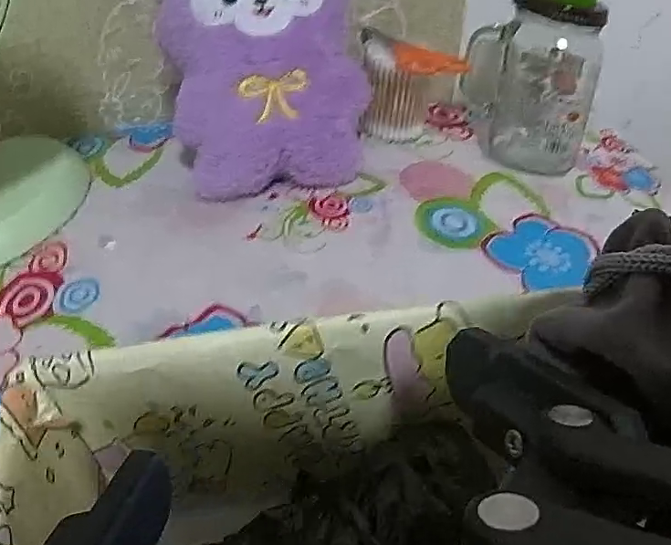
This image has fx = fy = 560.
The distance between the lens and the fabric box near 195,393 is 16.0 centimetres.
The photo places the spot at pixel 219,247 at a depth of 34.5 centimetres.
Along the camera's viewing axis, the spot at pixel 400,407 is 18.3 centimetres out.
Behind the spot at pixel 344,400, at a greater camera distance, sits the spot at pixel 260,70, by 16.9 centimetres.
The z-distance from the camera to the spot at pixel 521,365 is 10.1 centimetres.
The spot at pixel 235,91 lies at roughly 34.7 centimetres from the camera.
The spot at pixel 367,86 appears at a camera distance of 39.2 centimetres.
